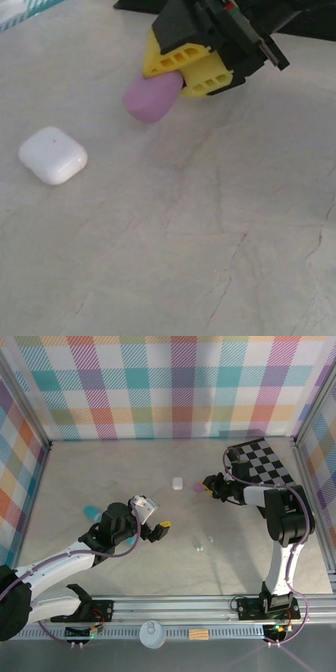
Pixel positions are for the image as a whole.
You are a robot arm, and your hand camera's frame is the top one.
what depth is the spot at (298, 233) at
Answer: 286 mm, roughly.
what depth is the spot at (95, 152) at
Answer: 359 mm, roughly.
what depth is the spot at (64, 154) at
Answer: 334 mm, roughly.
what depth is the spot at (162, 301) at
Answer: 264 mm, roughly.
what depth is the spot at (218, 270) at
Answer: 274 mm, roughly.
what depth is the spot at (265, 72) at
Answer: 412 mm, roughly.
